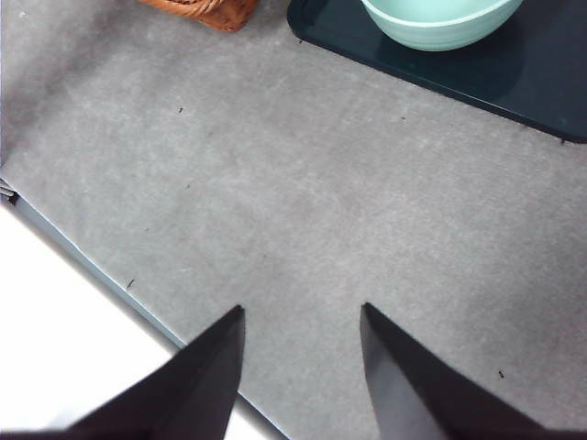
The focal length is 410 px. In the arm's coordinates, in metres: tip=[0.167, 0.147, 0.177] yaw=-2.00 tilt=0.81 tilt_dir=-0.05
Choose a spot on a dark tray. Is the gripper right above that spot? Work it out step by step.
Dark tray: pixel (523, 73)
Spot straight below the gripper: (390, 351)
Gap right in the image ≈ 0.103 m
Gap up in the image ≈ 0.179 m
Image right, in the arm's axes = (cos(yaw), sin(yaw)) = (cos(-2.00), sin(-2.00)) = (-0.416, -0.909)
Image up, in the arm's axes = (-sin(yaw), cos(yaw)) = (0.909, -0.416)
Move = gap right × image right + gap up × image up = 0.103 × (-0.416, -0.909) + 0.179 × (0.909, -0.416) = (0.120, -0.168) m
New position = tip + move = (0.167, 0.147) + (0.120, -0.168) = (0.287, -0.021) m
Length of the move = √(0.120² + (-0.168)²) = 0.206 m
Lined up (within 0.02 m)? 0.206 ≥ 0.02, so no
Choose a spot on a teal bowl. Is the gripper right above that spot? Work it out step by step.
Teal bowl: pixel (423, 25)
Spot straight below the gripper: (390, 351)
Gap right in the image ≈ 0.044 m
Gap up in the image ≈ 0.187 m
Image right, in the arm's axes = (cos(yaw), sin(yaw)) = (cos(-2.00), sin(-2.00)) = (-0.416, -0.909)
Image up, in the arm's axes = (-sin(yaw), cos(yaw)) = (0.909, -0.416)
Move = gap right × image right + gap up × image up = 0.044 × (-0.416, -0.909) + 0.187 × (0.909, -0.416) = (0.152, -0.118) m
New position = tip + move = (0.167, 0.147) + (0.152, -0.118) = (0.319, 0.029) m
Length of the move = √(0.152² + (-0.118)²) = 0.192 m
Lined up (within 0.02 m)? 0.192 ≥ 0.02, so no
